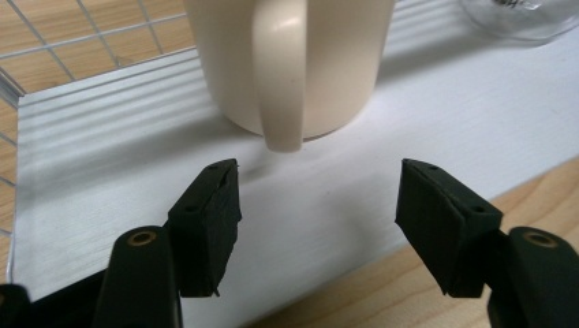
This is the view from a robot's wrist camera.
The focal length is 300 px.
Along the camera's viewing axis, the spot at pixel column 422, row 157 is 13.4 centimetres out.
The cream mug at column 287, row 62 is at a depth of 6.6 centimetres.
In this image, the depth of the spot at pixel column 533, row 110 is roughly 15.1 centimetres.
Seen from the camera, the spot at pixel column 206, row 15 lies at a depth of 9.4 centimetres.
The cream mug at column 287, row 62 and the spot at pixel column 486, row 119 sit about 12.9 centimetres from each other.
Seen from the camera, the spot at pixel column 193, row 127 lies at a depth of 14.7 centimetres.
